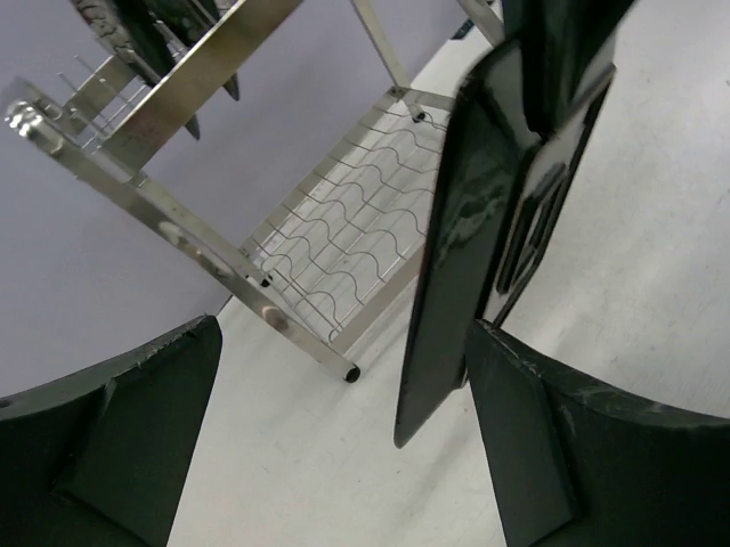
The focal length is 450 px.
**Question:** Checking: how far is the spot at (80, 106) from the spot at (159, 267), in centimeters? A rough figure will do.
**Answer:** Just about 27 centimeters.

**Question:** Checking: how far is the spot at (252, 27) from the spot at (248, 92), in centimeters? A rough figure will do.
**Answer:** Just about 38 centimeters.

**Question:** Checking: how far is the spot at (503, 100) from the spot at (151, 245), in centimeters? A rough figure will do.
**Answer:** Just about 66 centimeters.

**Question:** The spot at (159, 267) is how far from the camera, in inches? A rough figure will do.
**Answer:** Looks like 28 inches.

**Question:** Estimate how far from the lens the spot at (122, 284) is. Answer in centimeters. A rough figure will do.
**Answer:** Approximately 68 centimeters.

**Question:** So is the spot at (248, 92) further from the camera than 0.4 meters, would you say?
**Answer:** Yes

